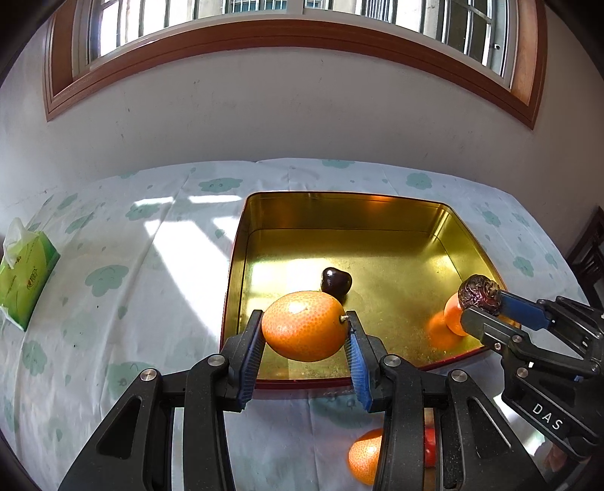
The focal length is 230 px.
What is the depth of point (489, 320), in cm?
10.6
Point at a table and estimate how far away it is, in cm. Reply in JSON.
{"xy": [113, 302], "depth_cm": 17.2}
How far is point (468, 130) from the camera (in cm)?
44.5
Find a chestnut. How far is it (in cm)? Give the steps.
Pixel: (336, 280)
Opposite edges: (322, 277), (349, 290)
Span in the image = √((349 − 322)² + (290 − 277)²) = 30 px
True span ≈ 2.5 cm
Distance = focal length × true span ÷ span in the image = 230 × 2.5 ÷ 30 = 19.2 cm
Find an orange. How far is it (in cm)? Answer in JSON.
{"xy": [451, 321], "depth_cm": 16.8}
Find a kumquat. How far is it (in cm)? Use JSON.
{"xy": [304, 326], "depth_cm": 9.1}
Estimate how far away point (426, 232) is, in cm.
26.9
